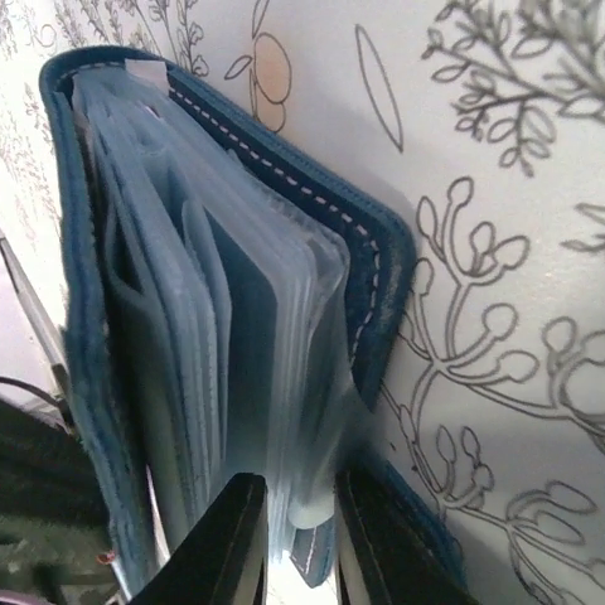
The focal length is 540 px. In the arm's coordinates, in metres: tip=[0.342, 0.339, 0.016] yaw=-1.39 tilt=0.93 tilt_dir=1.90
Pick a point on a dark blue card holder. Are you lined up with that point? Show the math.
Dark blue card holder: at (376, 233)
Spot straight below the gripper: (309, 499)
Gap right in the image ~ 0.007 m
Gap up in the image ~ 0.052 m
Image right, in the arm's axes = (cos(yaw), sin(yaw)) = (cos(-1.39), sin(-1.39)) = (0.180, -0.984)
Image up, in the arm's axes = (-sin(yaw), cos(yaw)) = (0.984, 0.180)
Move = gap right * image right + gap up * image up = 0.007 * (0.180, -0.984) + 0.052 * (0.984, 0.180) = (0.052, 0.002) m
Goal = tip + move = (0.342, 0.339) + (0.052, 0.002) = (0.394, 0.341) m
Length of the move = sqrt(0.052**2 + 0.002**2) = 0.052 m
Lined up (within 0.02 m)? 0.052 >= 0.02, so no
